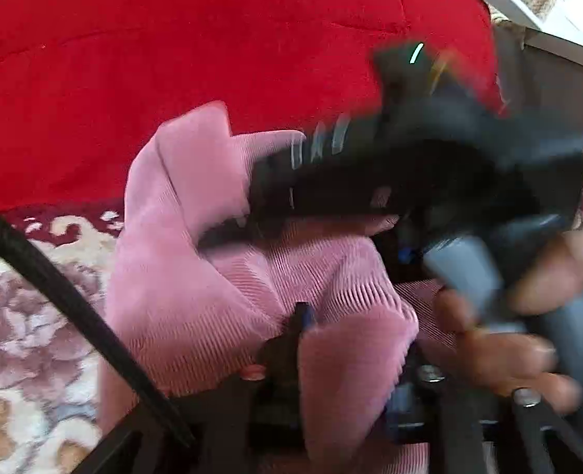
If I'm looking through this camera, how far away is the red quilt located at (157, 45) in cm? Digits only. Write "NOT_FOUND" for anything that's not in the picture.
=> 38.5
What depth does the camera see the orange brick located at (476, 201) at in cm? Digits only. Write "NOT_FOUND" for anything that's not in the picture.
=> NOT_FOUND
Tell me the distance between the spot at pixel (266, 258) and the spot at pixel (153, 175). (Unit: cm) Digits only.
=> 6.5
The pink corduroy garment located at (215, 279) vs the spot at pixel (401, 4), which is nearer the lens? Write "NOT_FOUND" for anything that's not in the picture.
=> pink corduroy garment located at (215, 279)
